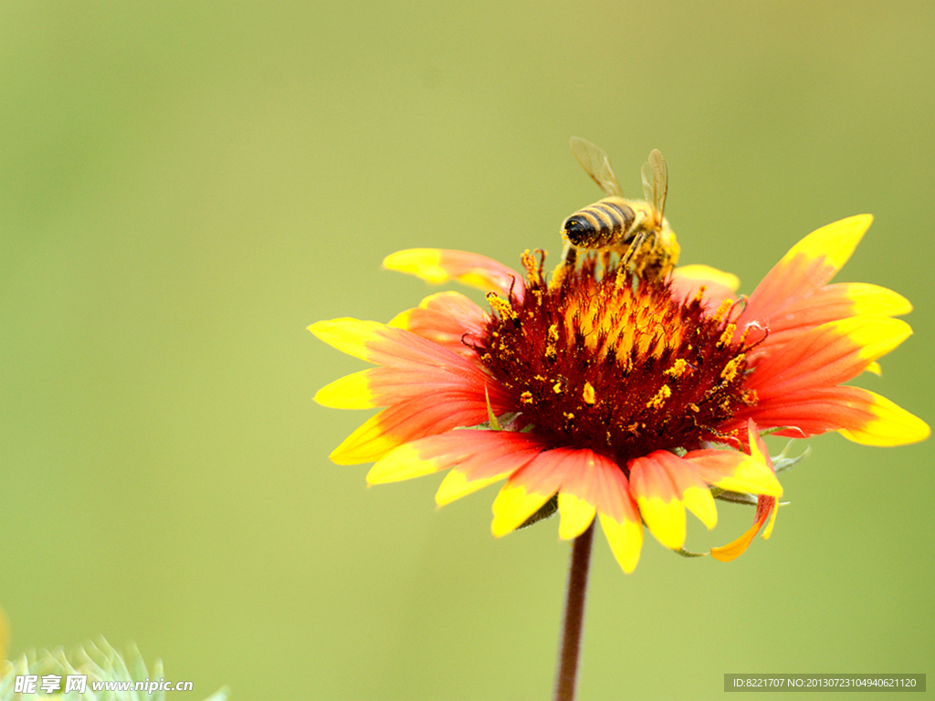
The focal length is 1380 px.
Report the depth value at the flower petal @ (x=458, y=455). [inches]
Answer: about 4 inches
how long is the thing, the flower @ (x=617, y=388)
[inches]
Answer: about 2 inches
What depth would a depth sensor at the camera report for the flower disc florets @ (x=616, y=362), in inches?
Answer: about 5 inches
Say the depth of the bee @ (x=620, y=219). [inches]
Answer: about 6 inches
